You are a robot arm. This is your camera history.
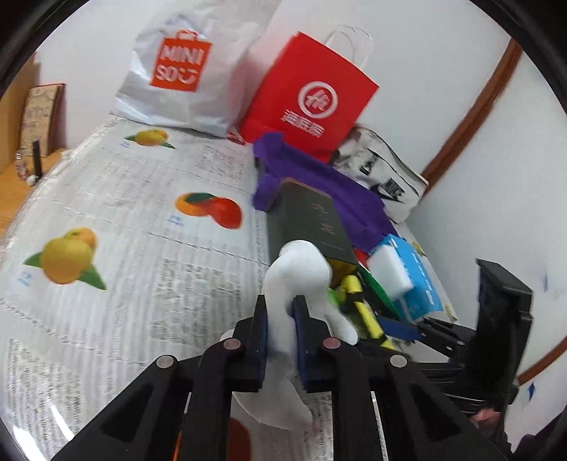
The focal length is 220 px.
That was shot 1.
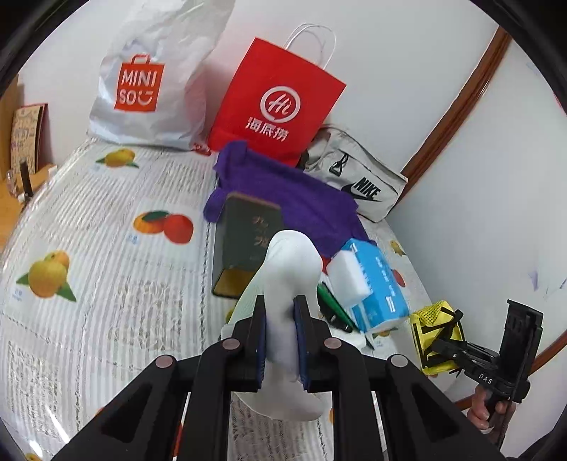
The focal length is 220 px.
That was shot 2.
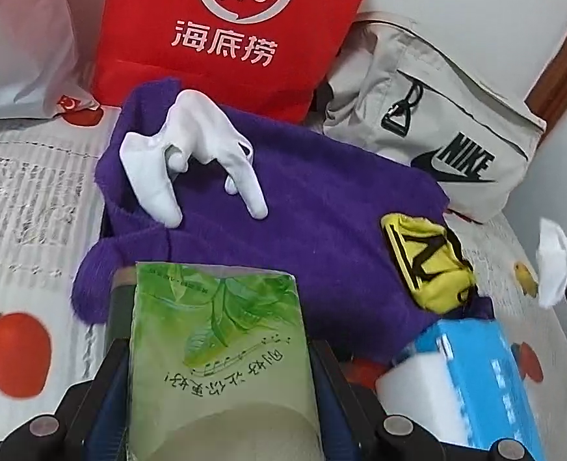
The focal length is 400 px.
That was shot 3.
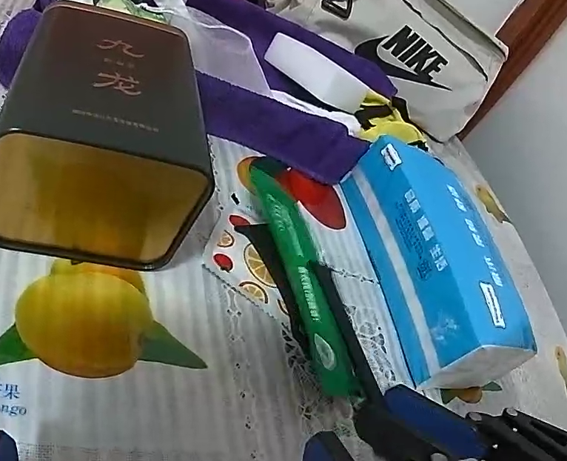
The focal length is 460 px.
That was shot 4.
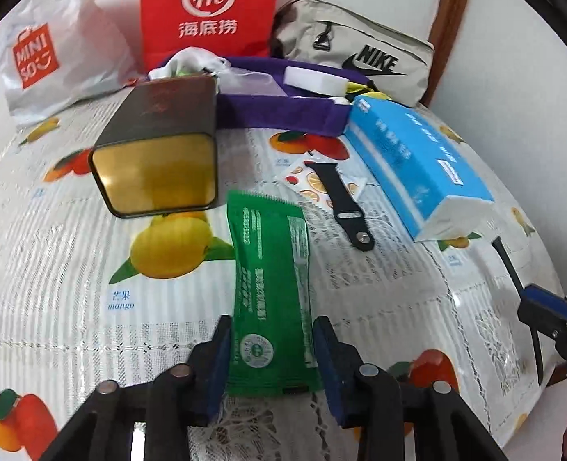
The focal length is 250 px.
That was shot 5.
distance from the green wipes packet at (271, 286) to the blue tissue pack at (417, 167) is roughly 5.6 inches
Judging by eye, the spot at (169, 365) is 4.0 inches from the camera.
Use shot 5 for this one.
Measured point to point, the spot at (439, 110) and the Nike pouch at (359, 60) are 15.7 inches apart.
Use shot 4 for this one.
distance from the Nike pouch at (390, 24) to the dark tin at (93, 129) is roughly 17.1 inches
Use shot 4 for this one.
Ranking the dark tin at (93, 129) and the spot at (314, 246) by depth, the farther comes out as the spot at (314, 246).
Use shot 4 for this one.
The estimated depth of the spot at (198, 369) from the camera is 6.8 inches.
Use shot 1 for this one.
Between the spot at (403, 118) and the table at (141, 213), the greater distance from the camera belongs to the spot at (403, 118).
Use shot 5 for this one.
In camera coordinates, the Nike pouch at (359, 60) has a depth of 14.9 inches.
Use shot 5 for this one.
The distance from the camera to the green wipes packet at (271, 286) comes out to 5.2 inches.
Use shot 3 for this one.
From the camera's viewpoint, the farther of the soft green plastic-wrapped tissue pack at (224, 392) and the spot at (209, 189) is the spot at (209, 189).
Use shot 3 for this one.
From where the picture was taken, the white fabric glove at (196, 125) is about 11.5 inches away.
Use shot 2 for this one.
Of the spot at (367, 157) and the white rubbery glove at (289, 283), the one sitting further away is the spot at (367, 157).
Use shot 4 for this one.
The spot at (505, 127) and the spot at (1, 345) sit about 33.1 inches from each other.
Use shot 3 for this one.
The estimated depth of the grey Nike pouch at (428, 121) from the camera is 16.5 inches.
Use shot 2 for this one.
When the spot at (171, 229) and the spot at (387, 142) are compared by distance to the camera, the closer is the spot at (171, 229).
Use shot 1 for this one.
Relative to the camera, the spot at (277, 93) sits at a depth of 14.3 inches.
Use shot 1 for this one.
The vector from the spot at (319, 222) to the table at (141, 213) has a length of 7.5 inches.
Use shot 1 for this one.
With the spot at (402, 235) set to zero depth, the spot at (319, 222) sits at -13.9 inches.
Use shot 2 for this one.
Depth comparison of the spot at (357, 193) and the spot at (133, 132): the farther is the spot at (357, 193).
